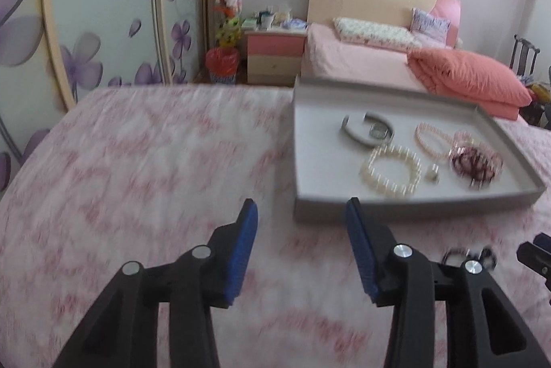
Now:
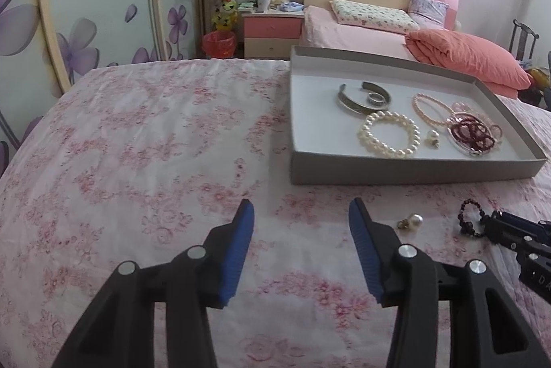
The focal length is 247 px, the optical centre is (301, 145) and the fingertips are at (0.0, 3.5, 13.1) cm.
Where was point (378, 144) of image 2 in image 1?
[380, 181]
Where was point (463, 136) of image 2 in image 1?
[464, 168]
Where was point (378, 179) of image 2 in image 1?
[380, 217]
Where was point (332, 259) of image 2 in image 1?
[332, 297]
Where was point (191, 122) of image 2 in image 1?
[195, 155]
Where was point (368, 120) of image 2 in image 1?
[370, 155]
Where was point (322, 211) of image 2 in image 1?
[324, 251]
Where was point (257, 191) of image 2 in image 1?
[260, 231]
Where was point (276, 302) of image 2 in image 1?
[279, 337]
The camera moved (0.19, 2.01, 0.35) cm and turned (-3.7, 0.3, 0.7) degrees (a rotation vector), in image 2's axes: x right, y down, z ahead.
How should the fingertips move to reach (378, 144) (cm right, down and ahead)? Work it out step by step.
Same point in image 1: (380, 181)
Lens distortion: too large to triangulate
Depth ≈ 22.4 cm
Right of the camera ≈ 7.2 cm
Down from the camera ≈ -0.1 cm
From the fingertips = (right, down, depth) - fingertips = (7.2, -0.1, 22.4) - (0.0, 3.5, 13.1) = (7.2, -3.6, 9.3) cm
Between the fingers? no
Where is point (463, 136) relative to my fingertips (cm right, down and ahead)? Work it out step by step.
Same point in image 1: (464, 168)
Lens distortion: too large to triangulate
Depth ≈ 25.6 cm
Right of the camera ≈ 19.8 cm
Down from the camera ≈ -1.0 cm
From the fingertips = (right, down, depth) - fingertips = (19.8, -1.0, 25.6) - (0.0, 3.5, 13.1) = (19.8, -4.5, 12.5) cm
Between the fingers? no
